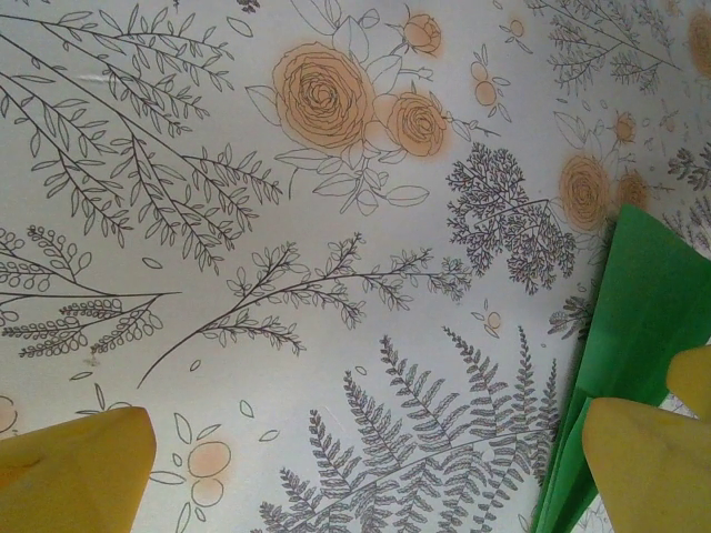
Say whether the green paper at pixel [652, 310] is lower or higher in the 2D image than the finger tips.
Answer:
higher
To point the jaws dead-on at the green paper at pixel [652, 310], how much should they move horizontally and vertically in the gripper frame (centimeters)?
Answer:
right by 15.7 cm, down by 5.1 cm
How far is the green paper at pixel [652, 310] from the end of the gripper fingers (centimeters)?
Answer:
21.1 cm
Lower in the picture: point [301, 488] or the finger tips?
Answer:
point [301, 488]
